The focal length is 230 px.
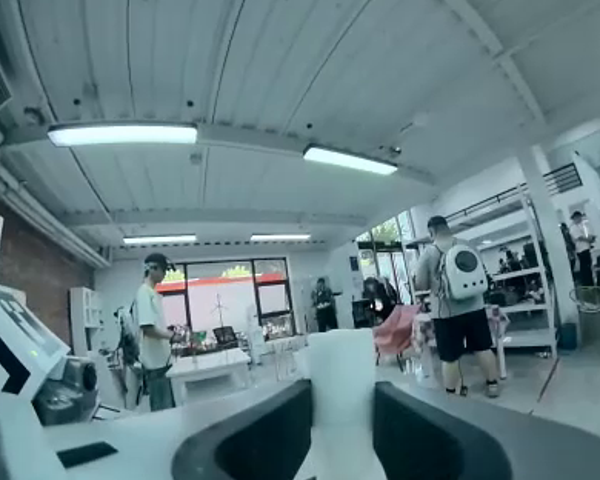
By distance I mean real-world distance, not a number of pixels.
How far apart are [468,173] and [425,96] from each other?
1664 millimetres

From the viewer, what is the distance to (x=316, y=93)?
1.931 m

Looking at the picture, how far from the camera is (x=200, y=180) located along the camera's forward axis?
3.032 m

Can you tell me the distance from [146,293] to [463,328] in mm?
2504

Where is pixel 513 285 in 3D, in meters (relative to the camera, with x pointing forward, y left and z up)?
(2.090, -2.623, -0.507)

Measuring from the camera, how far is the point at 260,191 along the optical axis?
138.20 inches

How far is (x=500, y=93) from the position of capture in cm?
167.4

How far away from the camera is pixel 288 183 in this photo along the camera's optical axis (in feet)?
11.079

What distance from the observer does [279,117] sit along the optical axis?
2.184 metres

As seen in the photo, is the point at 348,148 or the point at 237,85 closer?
the point at 237,85

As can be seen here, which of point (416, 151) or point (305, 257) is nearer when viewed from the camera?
point (416, 151)

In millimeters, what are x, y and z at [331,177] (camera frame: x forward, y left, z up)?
(3339, -444, 918)

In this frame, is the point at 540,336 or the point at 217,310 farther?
the point at 217,310

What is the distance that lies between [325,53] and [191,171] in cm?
203.4

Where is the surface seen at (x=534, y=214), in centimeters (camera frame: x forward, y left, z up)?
(202.8, -290.9, 42.3)

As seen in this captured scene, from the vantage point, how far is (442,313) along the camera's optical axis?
1515 mm

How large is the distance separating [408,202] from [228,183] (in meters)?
3.007

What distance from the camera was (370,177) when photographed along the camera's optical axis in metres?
3.382

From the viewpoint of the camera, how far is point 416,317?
218.3 centimetres

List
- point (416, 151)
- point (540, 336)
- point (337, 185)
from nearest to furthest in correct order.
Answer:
point (540, 336), point (416, 151), point (337, 185)

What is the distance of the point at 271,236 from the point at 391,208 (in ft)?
7.748

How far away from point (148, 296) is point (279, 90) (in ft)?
6.445

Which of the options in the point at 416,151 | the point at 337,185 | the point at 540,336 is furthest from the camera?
the point at 337,185
